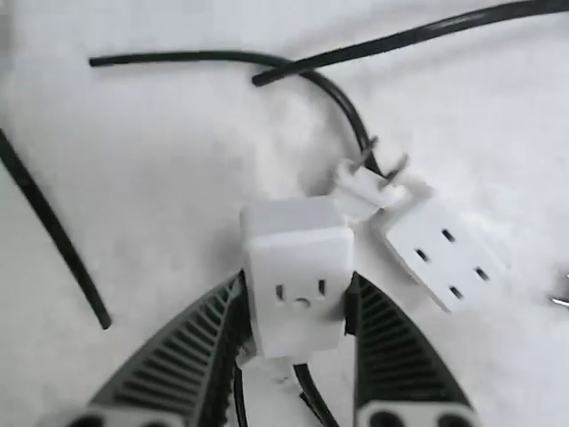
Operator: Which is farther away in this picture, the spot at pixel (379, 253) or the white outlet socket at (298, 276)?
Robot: The spot at pixel (379, 253).
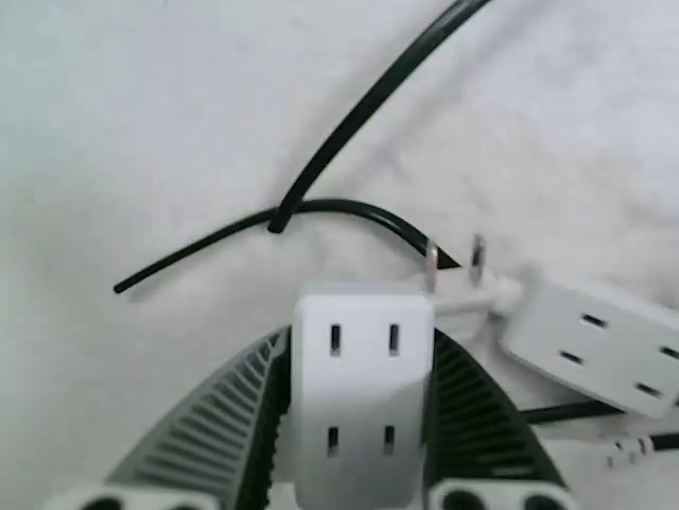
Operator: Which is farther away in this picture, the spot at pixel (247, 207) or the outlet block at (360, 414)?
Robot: The spot at pixel (247, 207).
